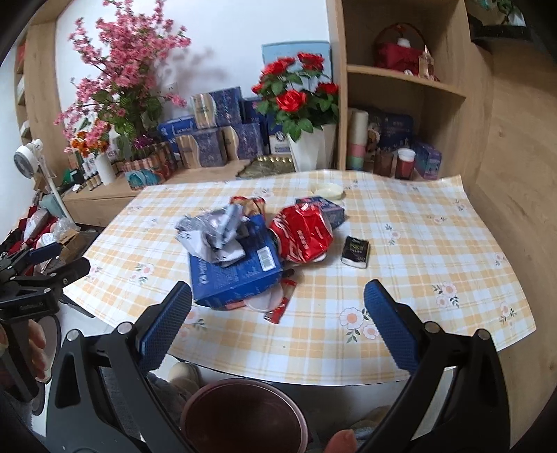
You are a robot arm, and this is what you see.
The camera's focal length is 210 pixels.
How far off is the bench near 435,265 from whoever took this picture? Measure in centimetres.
35.2 centimetres.
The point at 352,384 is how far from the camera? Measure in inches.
8.6 inches.
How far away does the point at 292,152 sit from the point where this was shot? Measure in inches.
27.5 inches.
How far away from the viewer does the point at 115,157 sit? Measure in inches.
41.9 inches.
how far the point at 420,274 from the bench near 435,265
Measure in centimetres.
5.3 centimetres.
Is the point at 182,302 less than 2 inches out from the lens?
Nope.
